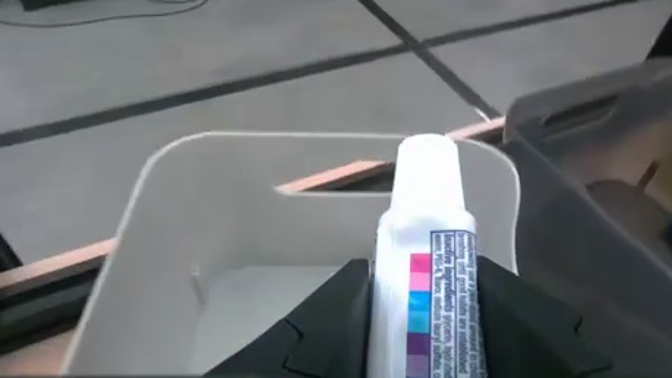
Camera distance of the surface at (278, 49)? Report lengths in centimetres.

207.2

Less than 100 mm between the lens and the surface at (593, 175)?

Nope

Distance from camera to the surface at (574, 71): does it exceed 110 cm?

Yep

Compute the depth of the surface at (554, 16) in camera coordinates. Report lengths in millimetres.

2355

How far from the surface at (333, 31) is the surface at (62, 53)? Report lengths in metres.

1.128

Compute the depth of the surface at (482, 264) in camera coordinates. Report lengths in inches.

3.9

